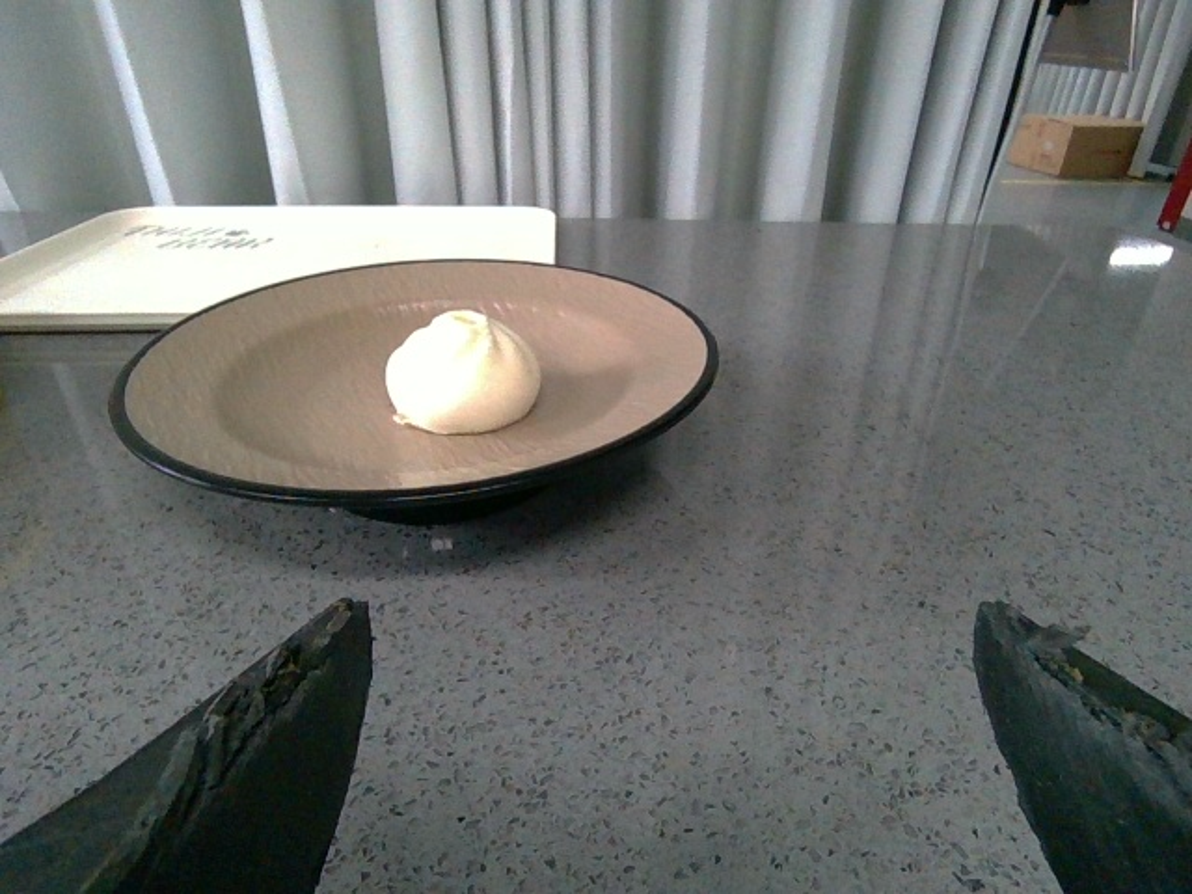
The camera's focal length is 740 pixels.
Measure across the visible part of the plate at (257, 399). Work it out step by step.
True size ~ 20.6 cm
Edge pixels: (113, 426), (716, 351)
Size in the image = sqrt((716 - 113)**2 + (426 - 351)**2) = 608 px
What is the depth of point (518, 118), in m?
0.641
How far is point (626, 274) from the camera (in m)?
0.546
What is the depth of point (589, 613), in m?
0.228
